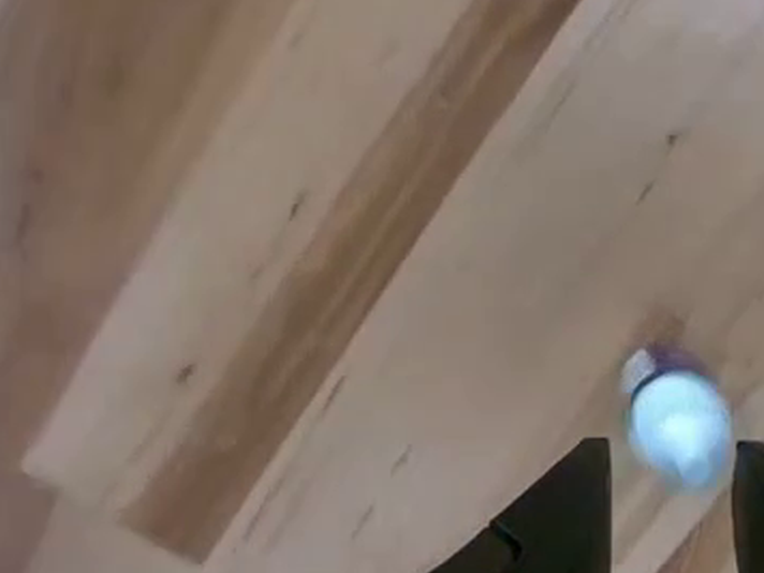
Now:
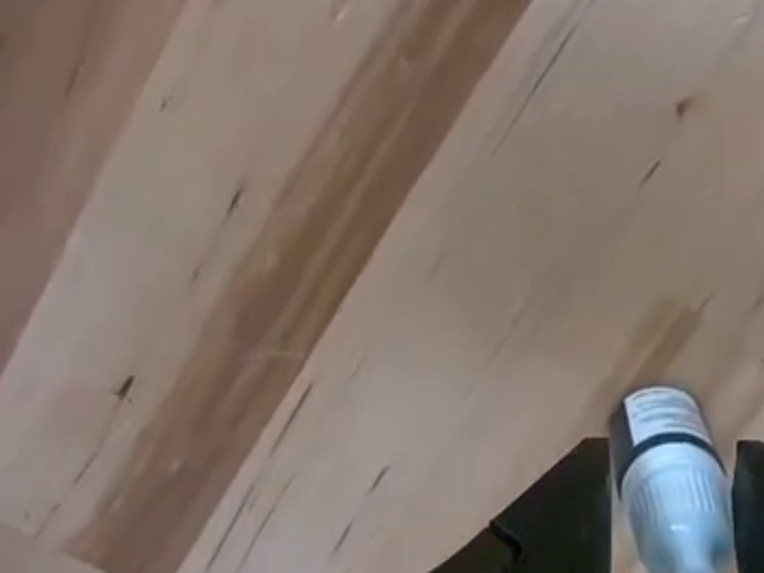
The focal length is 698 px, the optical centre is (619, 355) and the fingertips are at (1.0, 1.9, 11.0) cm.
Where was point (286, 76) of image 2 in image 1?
[342, 109]
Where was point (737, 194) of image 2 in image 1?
[716, 213]
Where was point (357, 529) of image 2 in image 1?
[378, 510]
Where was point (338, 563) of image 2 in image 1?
[359, 541]
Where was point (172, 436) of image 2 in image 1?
[224, 416]
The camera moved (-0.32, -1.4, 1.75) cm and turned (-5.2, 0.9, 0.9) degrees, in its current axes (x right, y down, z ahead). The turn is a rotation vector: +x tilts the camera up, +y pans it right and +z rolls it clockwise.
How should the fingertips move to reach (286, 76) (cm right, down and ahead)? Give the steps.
Match in image 1: (342, 109)
Lens distortion: small
Corrected for the turn = (342, 109) rotated by (5.2, -0.9, -0.9) degrees = (314, 38)
Disparity in y = 38 - 76 = -38 px
Pixels from centre = 38 - 355 = -317 px
Depth = (focal length * move down - pixels from centre * move ahead) / disparity = (698 * (-1.4) - (-317) * 1.75) / (-38) = (-977.2 - (-554.75)) / (-38) = -422.45 / (-38) = 11.1 cm
Right of the camera = (x - centre x) * depth / focal length = (286 - 619) * 11.1 / 698 = -5.3 cm
Down from the camera = (y - centre y) * depth / focal length = (76 - 355) * 11.1 / 698 = -4.4 cm
Offset = (right, down, depth) - fingertips = (-5.3, -4.4, 11.1) - (1.0, 1.9, 11.0) = (-6.3, -6.3, 0.1) cm
Would the fingertips close on that exact spot? no
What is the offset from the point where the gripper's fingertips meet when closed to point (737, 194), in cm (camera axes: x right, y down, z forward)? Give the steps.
Match in image 1: (716, 213)
Lens distortion: small
Corrected for the turn = (716, 213) rotated by (5.2, -0.9, -0.9) degrees = (704, 145)
Disparity in y = 145 - 194 = -49 px
Pixels from centre = 145 - 355 = -210 px
Depth = (focal length * move down - pixels from centre * move ahead) / disparity = (698 * (-1.4) - (-210) * 1.75) / (-49) = (-977.2 - (-367.5)) / (-49) = -609.7 / (-49) = 12.4 cm
Right of the camera = (x - centre x) * depth / focal length = (737 - 619) * 12.4 / 698 = 2.1 cm
Down from the camera = (y - centre y) * depth / focal length = (194 - 355) * 12.4 / 698 = -2.9 cm
Offset = (right, down, depth) - fingertips = (2.1, -2.9, 12.4) - (1.0, 1.9, 11.0) = (1.1, -4.8, 1.4) cm
Would the fingertips close on that exact spot? no
